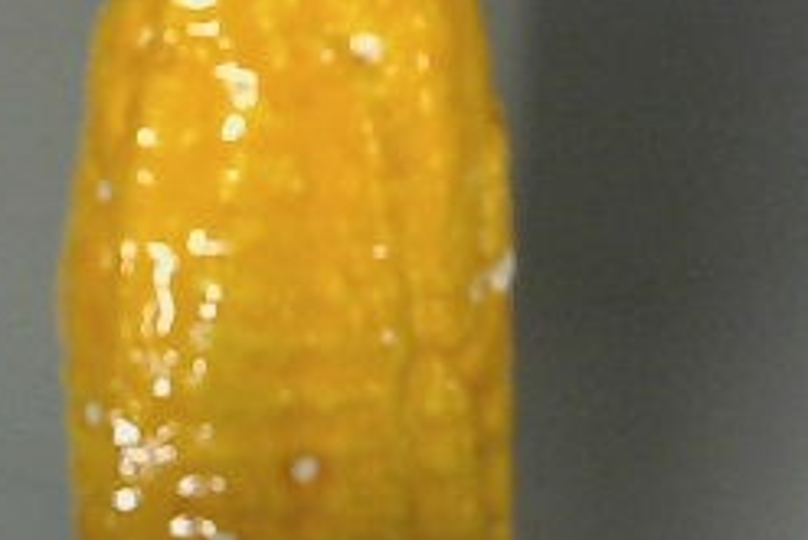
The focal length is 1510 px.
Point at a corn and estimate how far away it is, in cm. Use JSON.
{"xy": [289, 201], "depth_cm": 11.7}
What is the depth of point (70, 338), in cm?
12.6
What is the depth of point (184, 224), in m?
0.12
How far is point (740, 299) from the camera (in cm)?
24.8
